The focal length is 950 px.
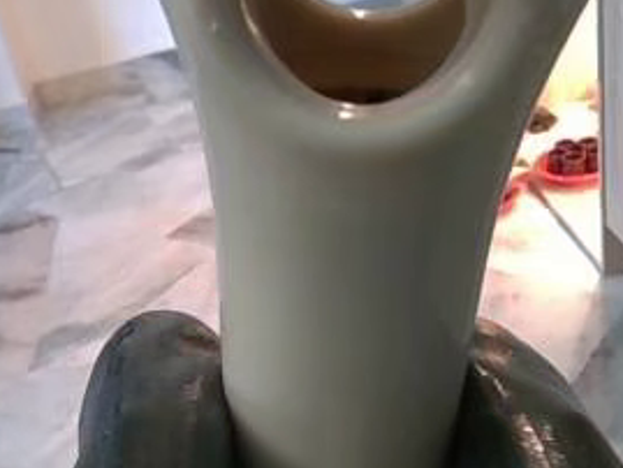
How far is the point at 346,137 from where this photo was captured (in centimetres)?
6.3

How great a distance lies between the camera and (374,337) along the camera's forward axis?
0.070m

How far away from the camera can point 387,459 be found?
0.250 ft

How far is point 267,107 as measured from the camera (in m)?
0.065

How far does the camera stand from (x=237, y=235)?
0.072 metres

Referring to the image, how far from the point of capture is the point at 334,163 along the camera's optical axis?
0.063 meters

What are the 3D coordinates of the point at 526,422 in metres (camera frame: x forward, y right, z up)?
(0.078, 0.018, -0.016)

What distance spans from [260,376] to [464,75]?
0.028m

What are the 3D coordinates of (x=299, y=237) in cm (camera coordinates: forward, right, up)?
(6.7, -0.1, 0.0)

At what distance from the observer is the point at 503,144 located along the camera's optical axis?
0.069m

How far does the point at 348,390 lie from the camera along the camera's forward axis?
0.237ft

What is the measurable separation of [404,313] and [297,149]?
15 millimetres

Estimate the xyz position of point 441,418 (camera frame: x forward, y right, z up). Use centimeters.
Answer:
(7.8, 1.1, -1.5)

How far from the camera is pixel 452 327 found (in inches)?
3.03
